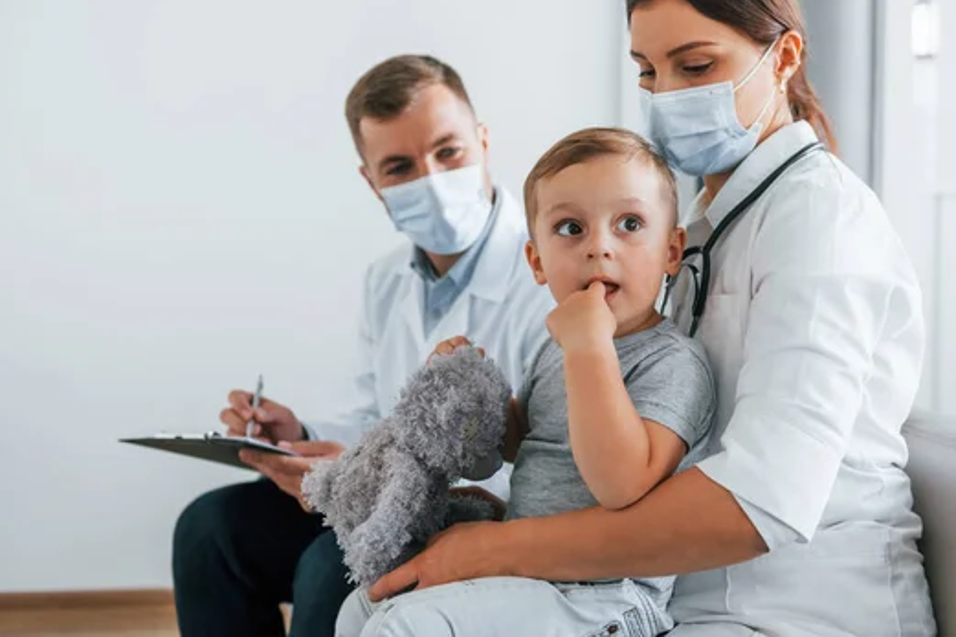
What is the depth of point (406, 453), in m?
1.314
